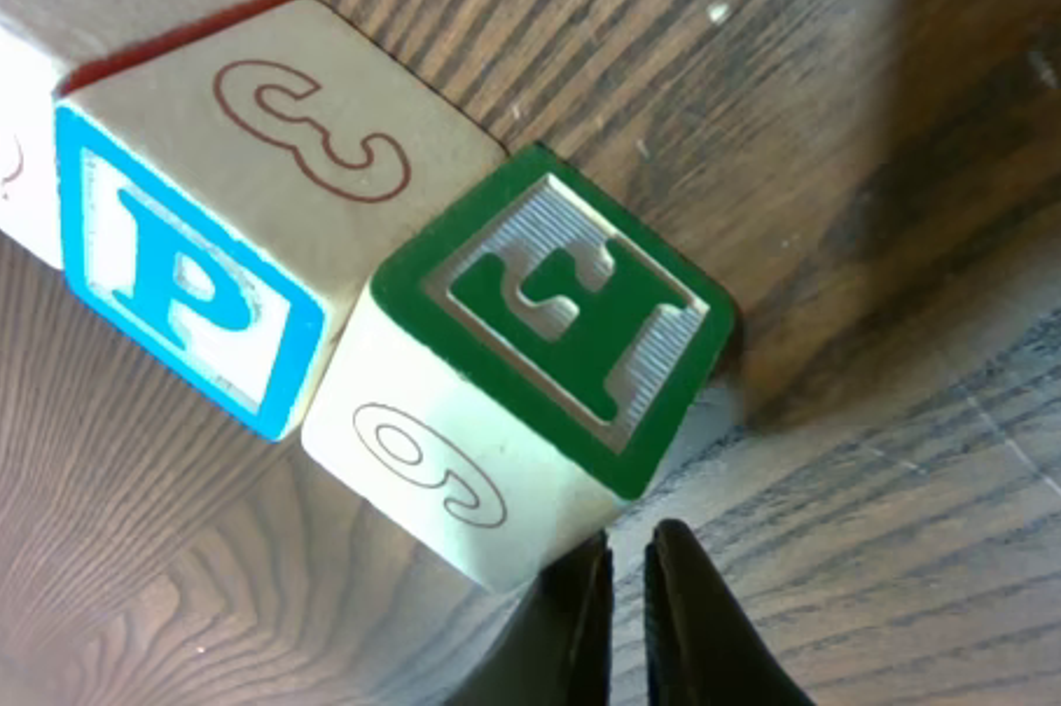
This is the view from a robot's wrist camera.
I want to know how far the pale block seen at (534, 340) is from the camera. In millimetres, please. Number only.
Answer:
75
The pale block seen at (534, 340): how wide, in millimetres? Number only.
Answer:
33
